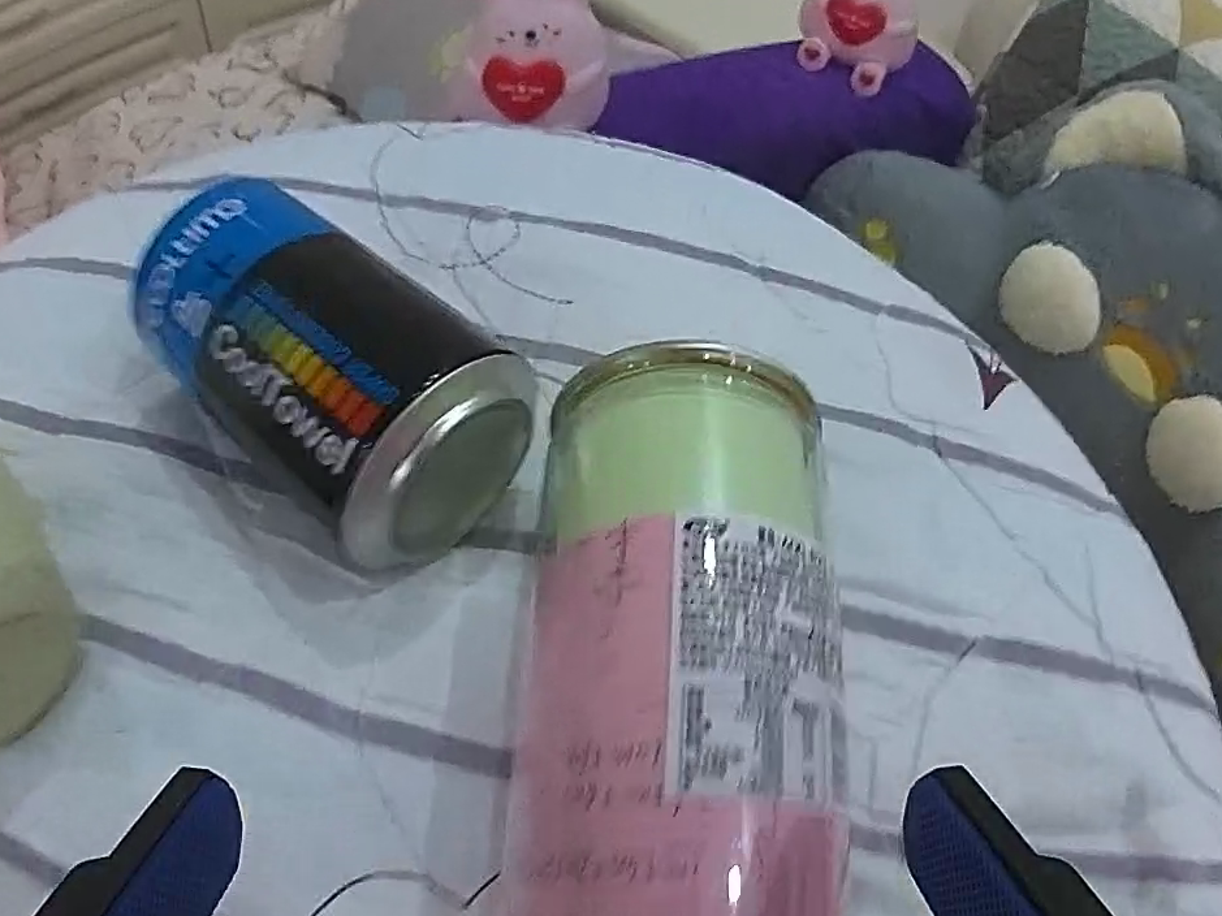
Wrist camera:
- the black CoolTowel can width, estimated (m): 0.057
